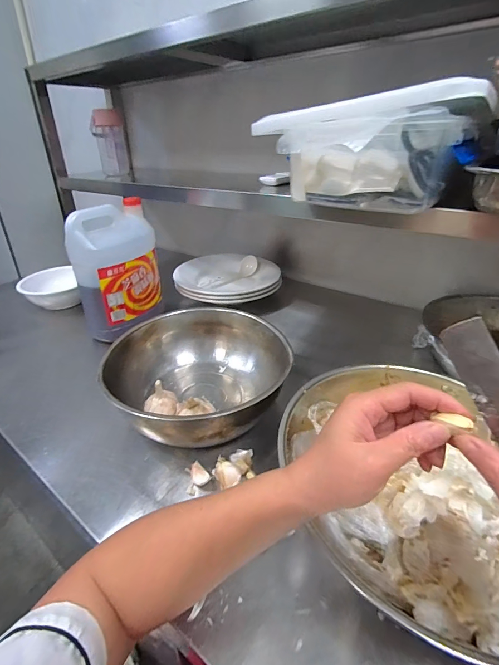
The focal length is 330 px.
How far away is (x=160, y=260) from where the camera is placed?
1331 millimetres

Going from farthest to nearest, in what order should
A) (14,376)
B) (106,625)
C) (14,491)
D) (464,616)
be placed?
1. (14,491)
2. (14,376)
3. (464,616)
4. (106,625)

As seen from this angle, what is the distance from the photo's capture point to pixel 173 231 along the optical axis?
4.123 ft

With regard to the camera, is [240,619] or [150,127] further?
[150,127]

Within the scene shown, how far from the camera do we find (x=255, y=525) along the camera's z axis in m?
0.286

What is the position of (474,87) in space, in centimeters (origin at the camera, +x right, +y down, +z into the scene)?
(24.0, -26.4, 34.6)

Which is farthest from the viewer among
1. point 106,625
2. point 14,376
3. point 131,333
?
point 14,376

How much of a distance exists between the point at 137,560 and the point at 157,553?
0.018 meters

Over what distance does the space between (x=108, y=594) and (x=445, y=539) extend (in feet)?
1.027

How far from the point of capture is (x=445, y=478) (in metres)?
0.392

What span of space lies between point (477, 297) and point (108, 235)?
78.8 centimetres

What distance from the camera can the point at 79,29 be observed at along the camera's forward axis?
129.6 centimetres

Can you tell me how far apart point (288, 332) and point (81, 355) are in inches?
17.91

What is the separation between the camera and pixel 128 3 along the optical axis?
1.300m

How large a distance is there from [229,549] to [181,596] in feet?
0.206

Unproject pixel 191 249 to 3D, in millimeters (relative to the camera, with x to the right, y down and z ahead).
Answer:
(-231, -337, 1288)

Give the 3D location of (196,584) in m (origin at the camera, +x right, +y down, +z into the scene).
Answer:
(-0.047, 0.213, 0.307)

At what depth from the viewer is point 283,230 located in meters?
1.185

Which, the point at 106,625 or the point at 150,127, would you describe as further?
the point at 150,127

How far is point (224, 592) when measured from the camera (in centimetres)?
36.5

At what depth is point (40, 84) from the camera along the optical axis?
3.013ft

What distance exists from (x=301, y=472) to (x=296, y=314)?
0.634 m

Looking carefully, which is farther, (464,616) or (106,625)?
(464,616)
